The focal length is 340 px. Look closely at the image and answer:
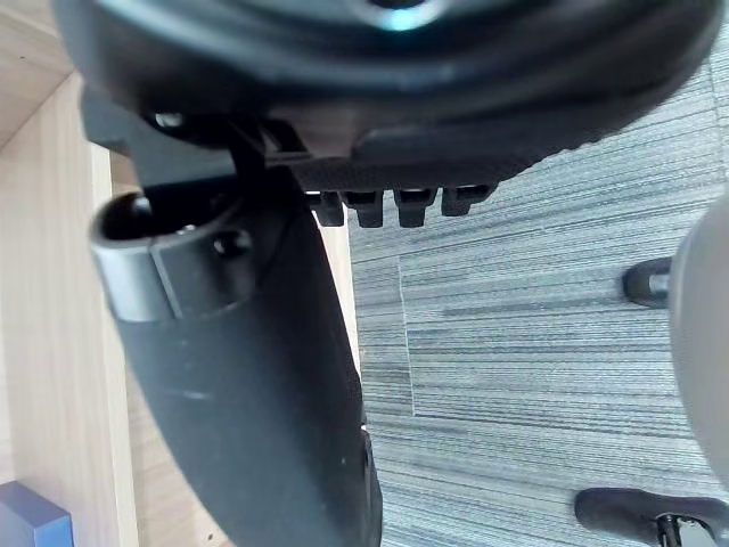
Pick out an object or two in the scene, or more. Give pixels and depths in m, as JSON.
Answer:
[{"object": "wooden panel", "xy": [46, 285], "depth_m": 0.429}]

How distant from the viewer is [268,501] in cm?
6.6

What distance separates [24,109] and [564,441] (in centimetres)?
87.3

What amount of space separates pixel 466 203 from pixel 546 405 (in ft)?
1.822

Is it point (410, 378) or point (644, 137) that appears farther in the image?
point (410, 378)

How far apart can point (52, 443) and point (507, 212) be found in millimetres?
727

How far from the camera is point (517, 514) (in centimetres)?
57.2

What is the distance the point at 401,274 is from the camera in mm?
687

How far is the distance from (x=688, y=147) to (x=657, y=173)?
4.7 centimetres

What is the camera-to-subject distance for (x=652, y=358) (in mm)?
484

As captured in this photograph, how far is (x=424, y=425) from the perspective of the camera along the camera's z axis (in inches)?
25.93

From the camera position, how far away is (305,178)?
74 mm

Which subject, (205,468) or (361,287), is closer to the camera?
(205,468)

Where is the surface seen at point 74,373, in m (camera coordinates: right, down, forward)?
(-0.337, 0.108, 0.387)

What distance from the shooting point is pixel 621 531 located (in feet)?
1.603

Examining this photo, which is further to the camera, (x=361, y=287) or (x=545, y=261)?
(x=361, y=287)

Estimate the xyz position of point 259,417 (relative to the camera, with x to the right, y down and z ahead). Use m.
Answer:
(-0.020, 0.025, 0.060)

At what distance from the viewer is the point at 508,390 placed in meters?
0.582
